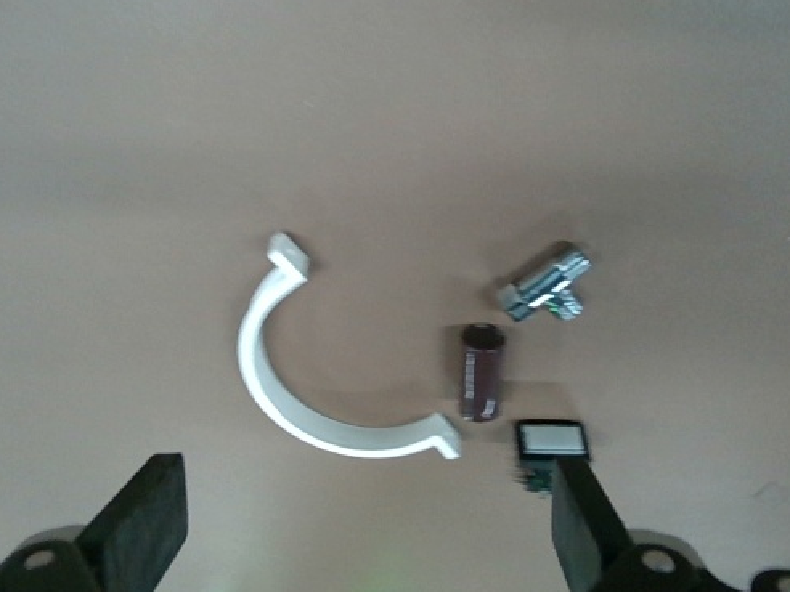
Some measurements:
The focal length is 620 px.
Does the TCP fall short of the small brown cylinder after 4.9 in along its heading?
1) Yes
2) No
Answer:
1
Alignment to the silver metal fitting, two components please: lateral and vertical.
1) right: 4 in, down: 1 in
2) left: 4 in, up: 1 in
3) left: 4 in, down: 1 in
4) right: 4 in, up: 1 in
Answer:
4
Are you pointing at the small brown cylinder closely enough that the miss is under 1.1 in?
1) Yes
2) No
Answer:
2
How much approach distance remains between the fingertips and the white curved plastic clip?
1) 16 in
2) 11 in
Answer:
2
